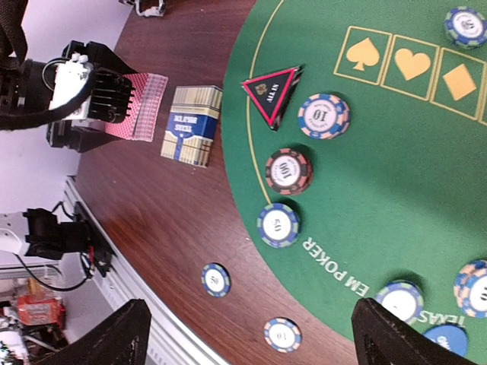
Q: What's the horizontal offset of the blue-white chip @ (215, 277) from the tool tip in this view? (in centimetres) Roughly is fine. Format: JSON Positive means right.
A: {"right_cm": -4}
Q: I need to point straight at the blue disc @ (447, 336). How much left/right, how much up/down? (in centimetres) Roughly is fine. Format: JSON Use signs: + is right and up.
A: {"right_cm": 16, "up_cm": -8}
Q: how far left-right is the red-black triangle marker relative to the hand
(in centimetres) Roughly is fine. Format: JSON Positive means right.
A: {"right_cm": 2}
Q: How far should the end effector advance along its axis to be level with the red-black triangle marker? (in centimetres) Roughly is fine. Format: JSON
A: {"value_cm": 19}
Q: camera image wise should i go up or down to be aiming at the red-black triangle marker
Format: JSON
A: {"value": "up"}
